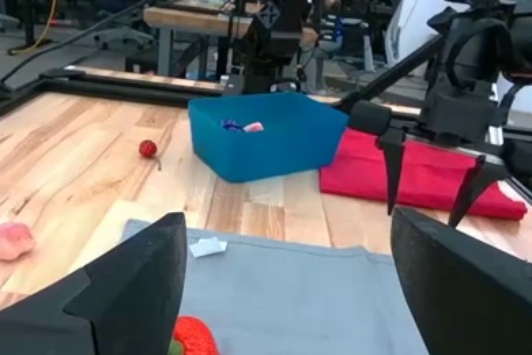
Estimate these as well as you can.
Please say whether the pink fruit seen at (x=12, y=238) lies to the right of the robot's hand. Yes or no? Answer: No
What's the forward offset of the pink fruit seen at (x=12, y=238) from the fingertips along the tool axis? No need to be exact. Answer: 21 cm
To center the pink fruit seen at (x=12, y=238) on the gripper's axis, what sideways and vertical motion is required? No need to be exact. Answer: Left 20 cm and down 13 cm
